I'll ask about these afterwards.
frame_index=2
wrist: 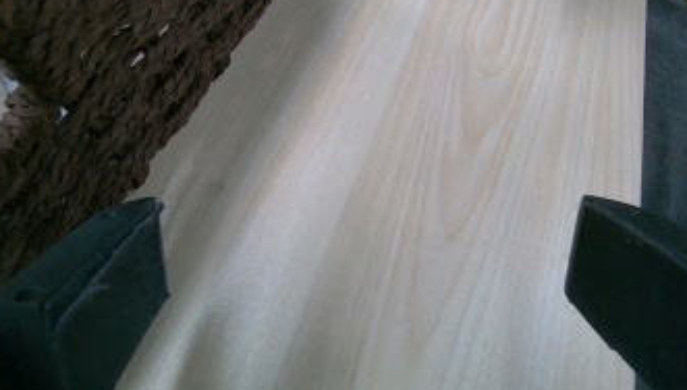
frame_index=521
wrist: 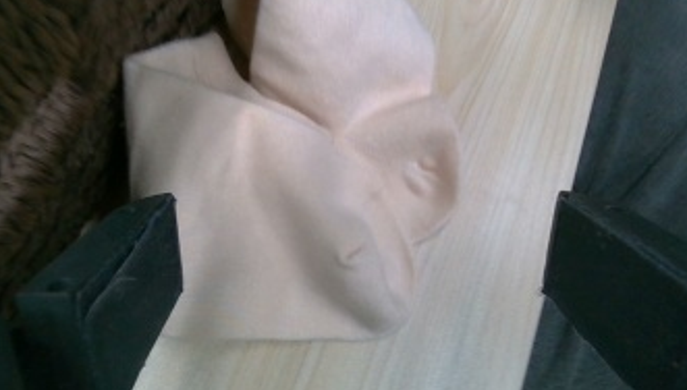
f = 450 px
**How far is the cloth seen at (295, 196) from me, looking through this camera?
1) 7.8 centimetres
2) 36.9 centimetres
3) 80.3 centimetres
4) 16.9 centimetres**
4) 16.9 centimetres

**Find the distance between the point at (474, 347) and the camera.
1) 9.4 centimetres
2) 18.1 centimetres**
2) 18.1 centimetres

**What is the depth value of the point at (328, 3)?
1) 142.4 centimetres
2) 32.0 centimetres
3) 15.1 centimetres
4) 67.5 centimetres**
3) 15.1 centimetres

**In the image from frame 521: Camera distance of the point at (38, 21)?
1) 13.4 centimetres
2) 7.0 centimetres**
2) 7.0 centimetres

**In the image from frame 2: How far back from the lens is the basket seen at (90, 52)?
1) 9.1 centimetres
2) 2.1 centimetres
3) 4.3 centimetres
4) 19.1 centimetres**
1) 9.1 centimetres

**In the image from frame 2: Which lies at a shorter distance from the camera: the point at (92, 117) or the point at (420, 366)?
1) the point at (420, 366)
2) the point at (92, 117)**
2) the point at (92, 117)

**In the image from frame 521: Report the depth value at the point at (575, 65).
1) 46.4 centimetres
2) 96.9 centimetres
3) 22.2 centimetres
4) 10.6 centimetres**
3) 22.2 centimetres

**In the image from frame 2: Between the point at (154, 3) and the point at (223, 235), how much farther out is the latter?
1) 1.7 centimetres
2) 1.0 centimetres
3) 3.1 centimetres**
3) 3.1 centimetres

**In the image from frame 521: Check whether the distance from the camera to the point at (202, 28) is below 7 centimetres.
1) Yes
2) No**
2) No

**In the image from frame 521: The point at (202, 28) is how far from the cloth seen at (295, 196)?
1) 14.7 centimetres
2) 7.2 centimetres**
2) 7.2 centimetres

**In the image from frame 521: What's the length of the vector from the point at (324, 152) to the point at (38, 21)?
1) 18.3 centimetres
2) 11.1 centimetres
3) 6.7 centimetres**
2) 11.1 centimetres

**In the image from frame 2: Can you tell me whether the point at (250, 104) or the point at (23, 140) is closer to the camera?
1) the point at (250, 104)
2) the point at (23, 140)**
2) the point at (23, 140)

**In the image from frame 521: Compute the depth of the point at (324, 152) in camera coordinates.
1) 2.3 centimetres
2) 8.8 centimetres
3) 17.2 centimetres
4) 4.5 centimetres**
3) 17.2 centimetres

